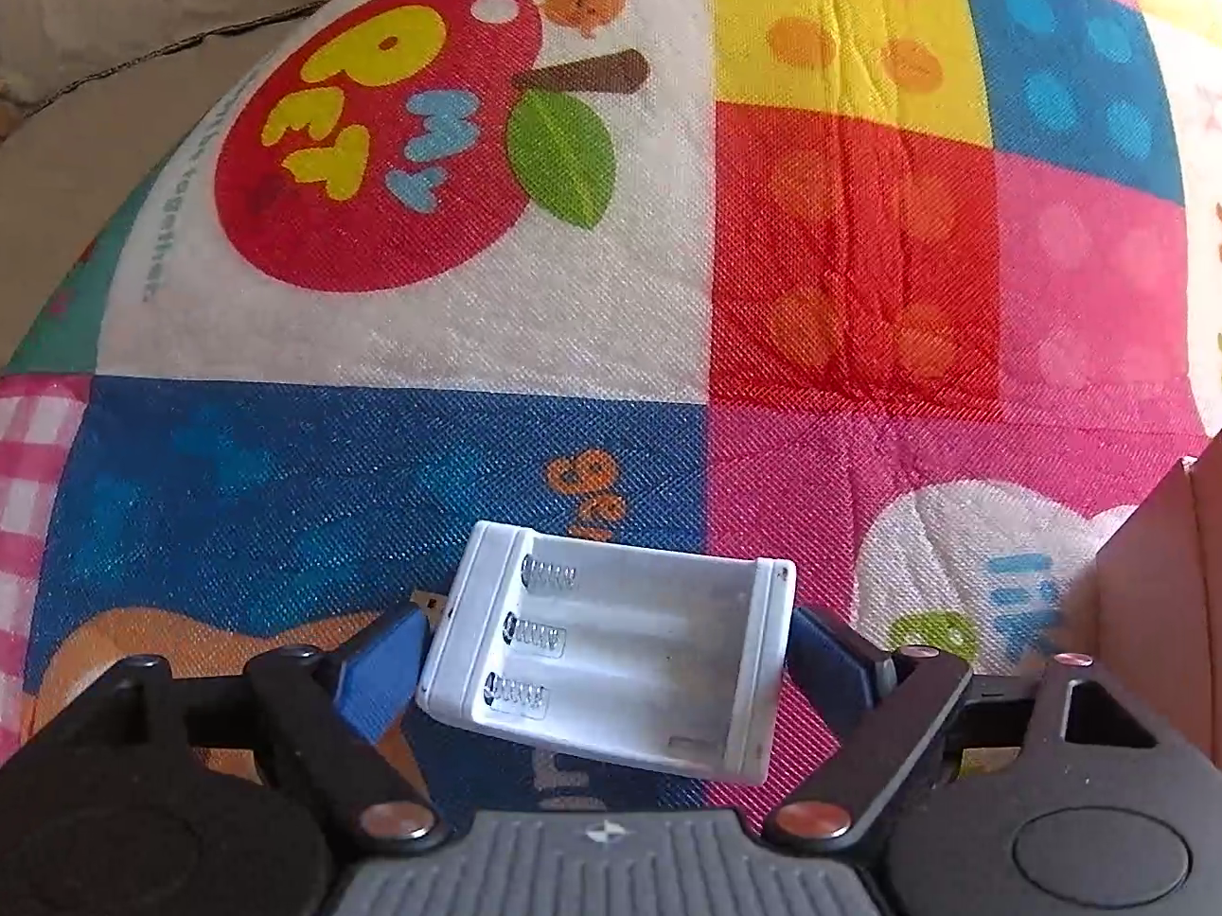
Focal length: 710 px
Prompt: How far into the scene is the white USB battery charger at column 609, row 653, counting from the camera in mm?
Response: 133

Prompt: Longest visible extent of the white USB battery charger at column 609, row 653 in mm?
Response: 65

